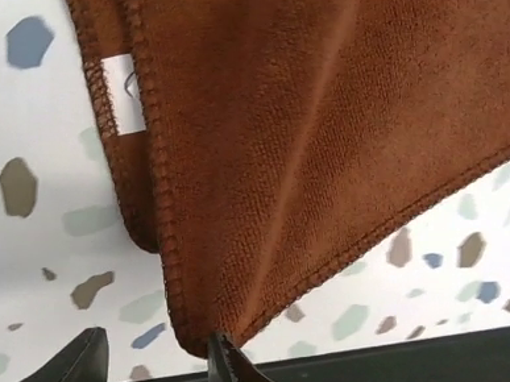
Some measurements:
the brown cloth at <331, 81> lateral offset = Right by 5.8 centimetres
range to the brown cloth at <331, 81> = 17.1 centimetres
